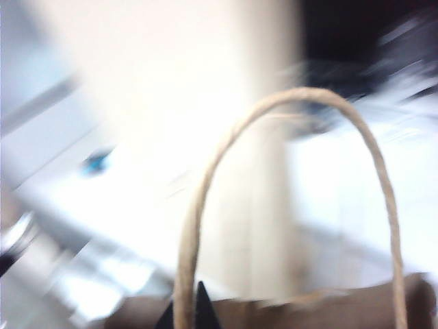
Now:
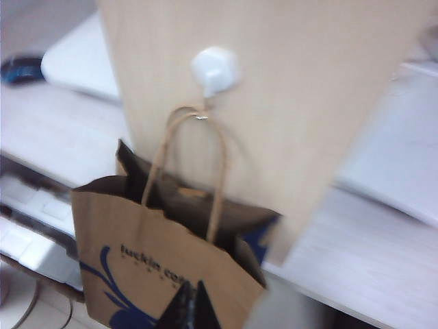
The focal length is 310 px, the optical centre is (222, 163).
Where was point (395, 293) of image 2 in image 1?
out of view
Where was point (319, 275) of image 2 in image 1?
out of view
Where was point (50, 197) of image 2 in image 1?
[123, 261]
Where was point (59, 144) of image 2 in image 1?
[121, 216]
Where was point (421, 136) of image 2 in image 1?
out of view
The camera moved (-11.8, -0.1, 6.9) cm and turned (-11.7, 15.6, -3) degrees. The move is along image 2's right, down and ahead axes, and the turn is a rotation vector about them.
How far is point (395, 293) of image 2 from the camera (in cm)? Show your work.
Same point in image 1: out of view, so can't triangulate
Depth by eye ≈ 40.2 cm
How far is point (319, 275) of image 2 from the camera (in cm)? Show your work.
Same point in image 1: out of view, so can't triangulate
Depth by eye ≈ 41.3 cm
